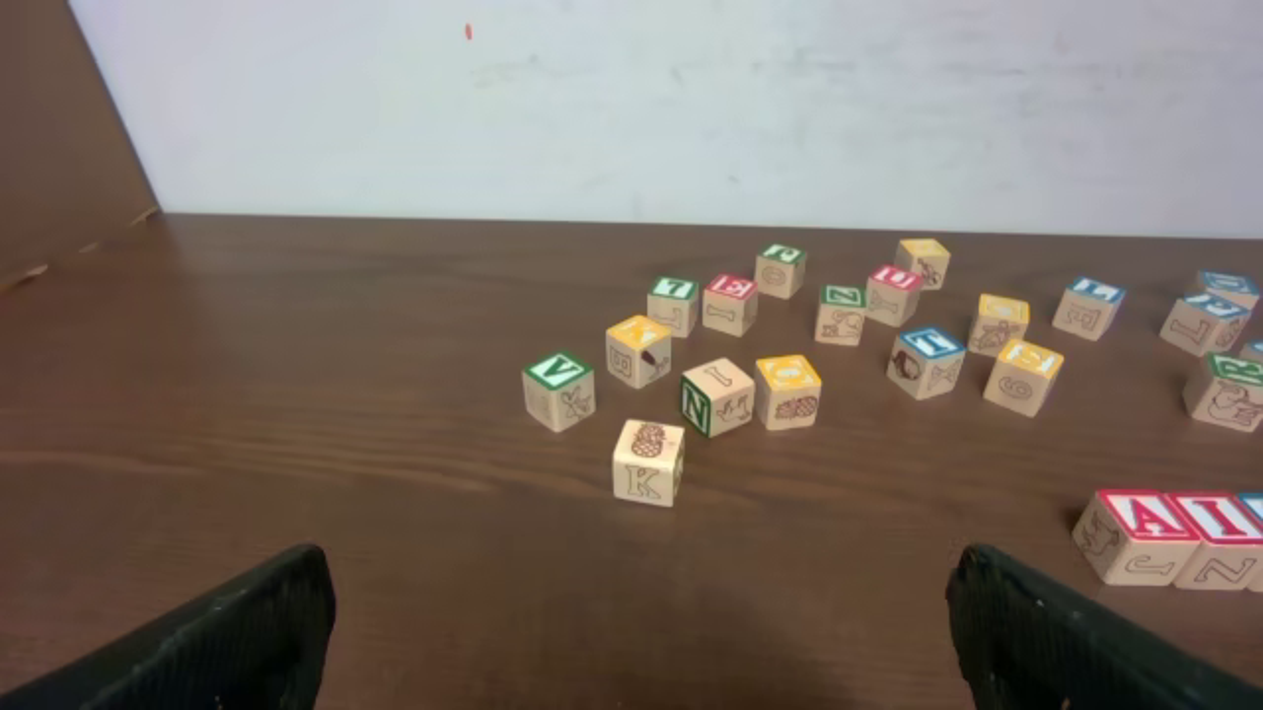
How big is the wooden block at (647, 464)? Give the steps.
Real size ≈ 3.9 cm
Edge pixels: (642, 501), (654, 423)
Size in pixels = sqrt((654 - 642)^2 + (501 - 423)^2) = 79 px
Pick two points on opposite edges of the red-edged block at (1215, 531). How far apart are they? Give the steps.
Real size ≈ 4.1 cm
Edge pixels: (1215, 492), (1215, 588)
Size in pixels = 588 - 492 = 96 px
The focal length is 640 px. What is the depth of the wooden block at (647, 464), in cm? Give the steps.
Depth = focal length * real size / size in pixels = 640 * 3.9 / 79 = 31.6 cm
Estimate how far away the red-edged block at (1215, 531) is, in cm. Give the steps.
Depth = focal length * real size / size in pixels = 640 * 4.1 / 96 = 27.3 cm
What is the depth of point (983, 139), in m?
0.550
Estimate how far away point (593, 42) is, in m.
0.535
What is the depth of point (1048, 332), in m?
0.451
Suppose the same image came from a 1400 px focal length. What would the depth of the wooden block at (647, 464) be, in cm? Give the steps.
Depth = focal length * real size / size in pixels = 1400 * 3.9 / 79 = 69.1 cm
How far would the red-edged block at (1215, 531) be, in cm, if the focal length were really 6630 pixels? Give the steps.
Depth = focal length * real size / size in pixels = 6630 * 4.1 / 96 = 283.2 cm
